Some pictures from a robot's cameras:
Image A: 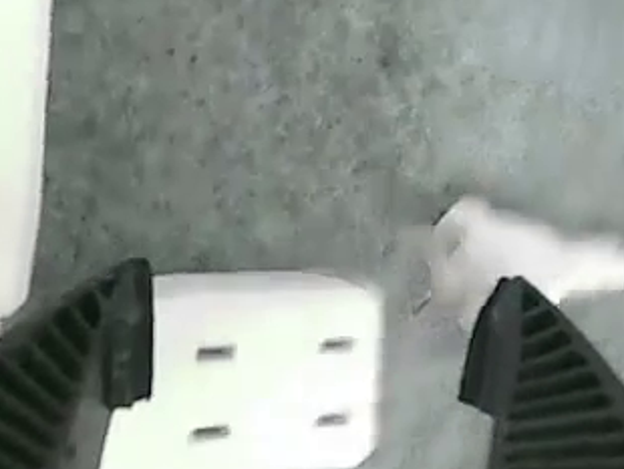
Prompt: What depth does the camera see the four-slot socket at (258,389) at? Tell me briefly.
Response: About 6.3 in from the camera.

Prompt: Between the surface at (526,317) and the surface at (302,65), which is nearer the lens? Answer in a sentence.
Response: The surface at (526,317) is closer.

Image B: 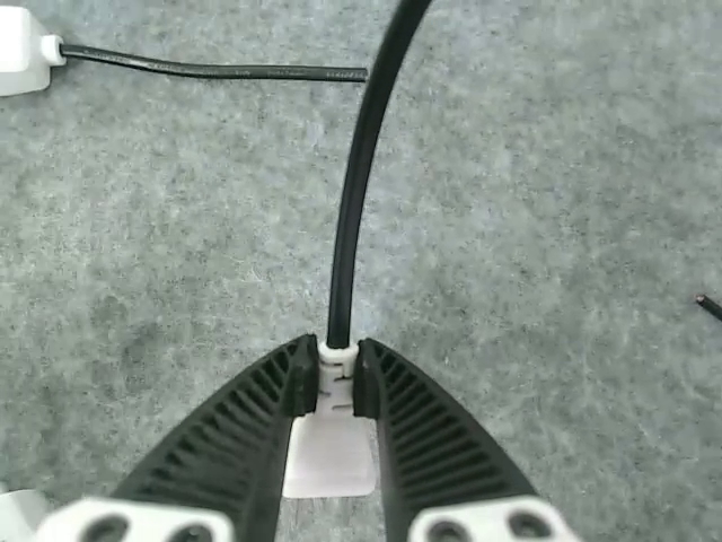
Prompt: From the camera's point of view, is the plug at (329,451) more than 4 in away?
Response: Yes.

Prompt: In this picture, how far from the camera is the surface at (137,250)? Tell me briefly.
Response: Depth: 8.2 in.

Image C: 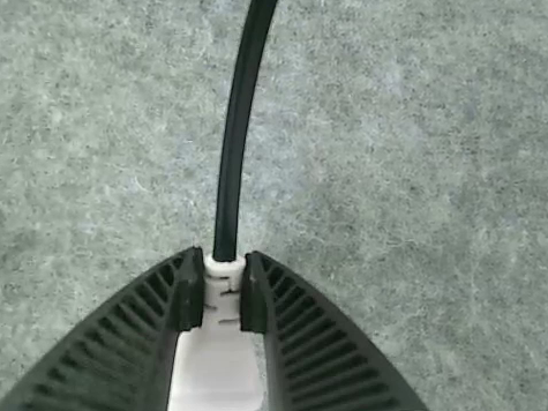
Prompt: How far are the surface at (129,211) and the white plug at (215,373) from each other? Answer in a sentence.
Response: It's about 3.3 in.

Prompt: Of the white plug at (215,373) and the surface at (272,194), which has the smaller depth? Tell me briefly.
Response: Closer: the white plug at (215,373)

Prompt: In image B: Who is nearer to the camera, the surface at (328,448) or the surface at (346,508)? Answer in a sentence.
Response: The surface at (328,448) is nearer.

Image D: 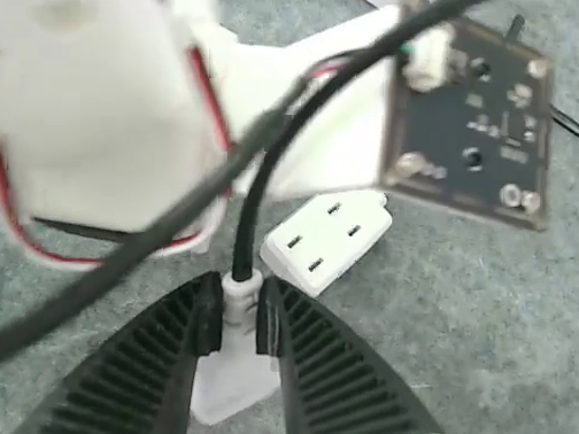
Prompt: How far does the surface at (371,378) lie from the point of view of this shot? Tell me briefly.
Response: About 3.7 in from the camera.

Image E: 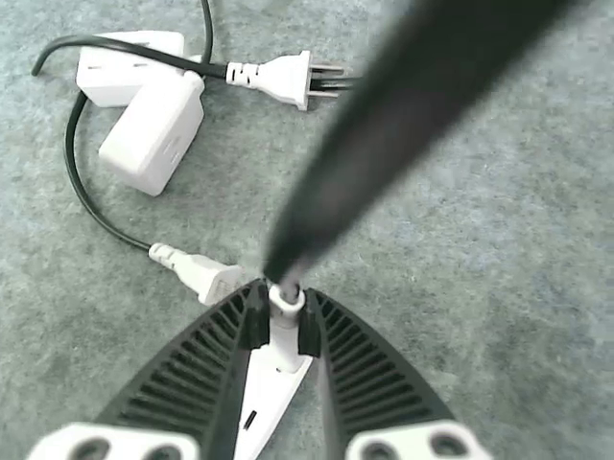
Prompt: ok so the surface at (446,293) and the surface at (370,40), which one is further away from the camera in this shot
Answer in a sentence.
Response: The farther one is the surface at (370,40).

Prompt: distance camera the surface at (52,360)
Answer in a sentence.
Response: I'd say 7.6 in.

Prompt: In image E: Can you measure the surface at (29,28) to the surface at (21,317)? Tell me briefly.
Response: About 6.6 in.

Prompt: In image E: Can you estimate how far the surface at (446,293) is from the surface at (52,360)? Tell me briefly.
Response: Roughly 6.8 in in a straight line.

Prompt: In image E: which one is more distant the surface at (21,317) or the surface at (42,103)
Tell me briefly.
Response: The surface at (42,103).

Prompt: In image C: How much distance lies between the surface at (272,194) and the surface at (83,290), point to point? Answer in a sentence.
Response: My estimate is 3.2 in.

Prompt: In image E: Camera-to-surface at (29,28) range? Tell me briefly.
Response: About 9.9 in.

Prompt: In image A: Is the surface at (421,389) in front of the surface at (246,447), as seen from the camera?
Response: No.

